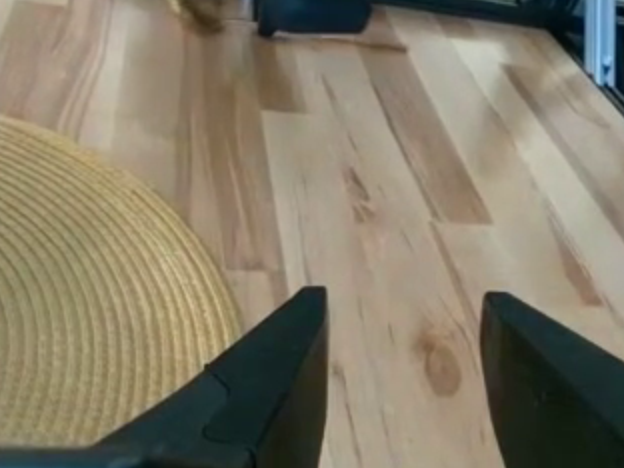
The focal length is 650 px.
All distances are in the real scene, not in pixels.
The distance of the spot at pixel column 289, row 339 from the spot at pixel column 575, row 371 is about 1.4 in.
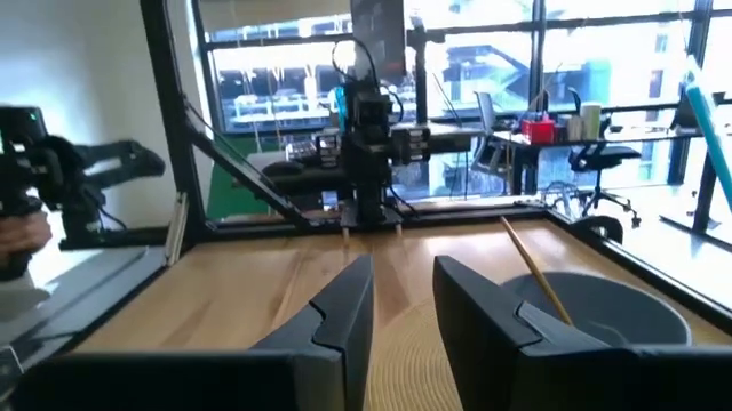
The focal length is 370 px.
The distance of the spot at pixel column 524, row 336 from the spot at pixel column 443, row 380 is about 12.7 in.
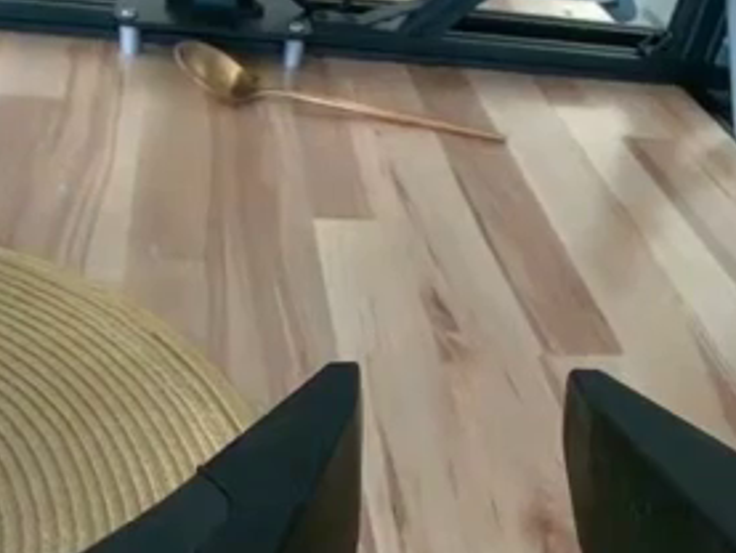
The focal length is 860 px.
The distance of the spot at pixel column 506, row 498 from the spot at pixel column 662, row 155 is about 13.3 in.
